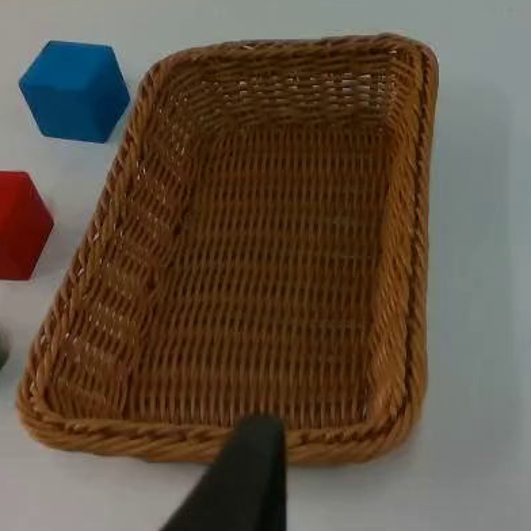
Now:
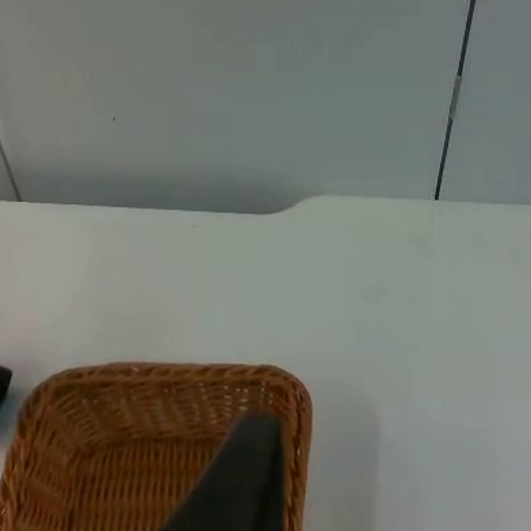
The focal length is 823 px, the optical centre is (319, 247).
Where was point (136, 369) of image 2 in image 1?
[249, 47]
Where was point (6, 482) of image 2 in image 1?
[128, 131]
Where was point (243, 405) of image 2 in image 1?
[365, 84]
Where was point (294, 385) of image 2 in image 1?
[419, 47]
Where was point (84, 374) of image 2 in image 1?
[202, 51]
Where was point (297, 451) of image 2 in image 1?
[422, 100]
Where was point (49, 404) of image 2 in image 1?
[169, 78]
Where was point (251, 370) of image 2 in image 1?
[372, 38]
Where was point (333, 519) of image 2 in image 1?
[462, 192]
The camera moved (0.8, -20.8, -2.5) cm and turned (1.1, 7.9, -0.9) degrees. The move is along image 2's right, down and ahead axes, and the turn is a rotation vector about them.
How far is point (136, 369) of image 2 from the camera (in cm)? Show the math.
In image 1: (249, 47)
Lens distortion: small
With the camera's turn undone = (249, 47) rotated by (-1.1, -7.9, 0.9) degrees = (136, 58)
Disparity in y = 58 − 369 = -311 px
Pixels from centre = 58 − 247 = -189 px
Depth = (focal length × move down − pixels from centre × move ahead) ÷ disparity = (823 × (-20.8) − (-189) × (-2.5)) ÷ (-311) = (-17118.4 − 472.5) ÷ (-311) = -17590.9 ÷ (-311) = 56.6 cm
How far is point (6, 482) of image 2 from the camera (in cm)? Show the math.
In image 1: (128, 131)
Lens distortion: small
With the camera's turn undone = (128, 131) rotated by (-1.1, -7.9, 0.9) degrees = (6, 138)
Disparity in y = 138 − 482 = -344 px
Pixels from centre = 138 − 247 = -109 px
Depth = (focal length × move down − pixels from centre × move ahead) ÷ disparity = (823 × (-20.8) − (-109) × (-2.5)) ÷ (-344) = (-17118.4 − 272.5) ÷ (-344) = -17390.9 ÷ (-344) = 50.6 cm
